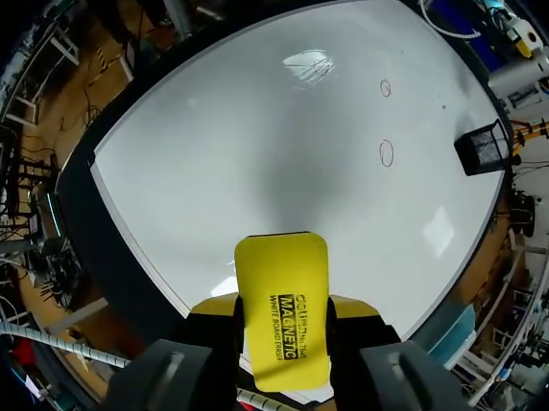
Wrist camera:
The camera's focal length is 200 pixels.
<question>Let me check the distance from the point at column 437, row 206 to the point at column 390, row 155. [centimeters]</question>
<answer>about 11.8 cm</answer>
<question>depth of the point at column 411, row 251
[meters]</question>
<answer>about 0.239 m</answer>
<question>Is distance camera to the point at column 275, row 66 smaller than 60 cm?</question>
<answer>yes</answer>
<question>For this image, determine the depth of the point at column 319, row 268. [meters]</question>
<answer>about 0.093 m</answer>
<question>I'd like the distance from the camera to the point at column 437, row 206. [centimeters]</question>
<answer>about 24.3 cm</answer>
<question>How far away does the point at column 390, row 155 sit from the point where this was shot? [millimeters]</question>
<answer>about 244 mm</answer>
